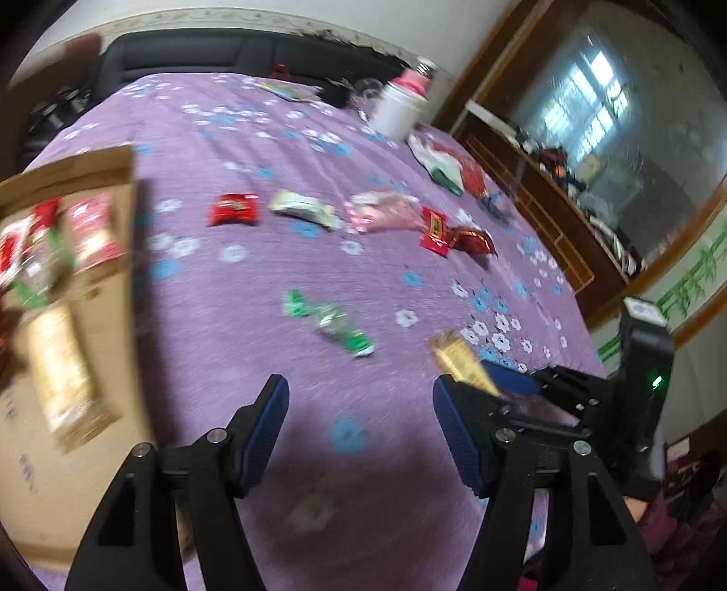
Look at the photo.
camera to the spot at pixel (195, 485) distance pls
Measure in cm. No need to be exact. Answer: About 5 centimetres
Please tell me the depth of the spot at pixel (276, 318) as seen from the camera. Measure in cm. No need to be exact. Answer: About 18 centimetres
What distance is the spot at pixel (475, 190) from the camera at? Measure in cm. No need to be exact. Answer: About 46 centimetres
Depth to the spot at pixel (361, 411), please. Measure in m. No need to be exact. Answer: About 0.17 metres
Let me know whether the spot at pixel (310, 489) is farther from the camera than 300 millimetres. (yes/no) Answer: No
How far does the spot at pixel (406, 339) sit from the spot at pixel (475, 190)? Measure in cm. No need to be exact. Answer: About 39 centimetres
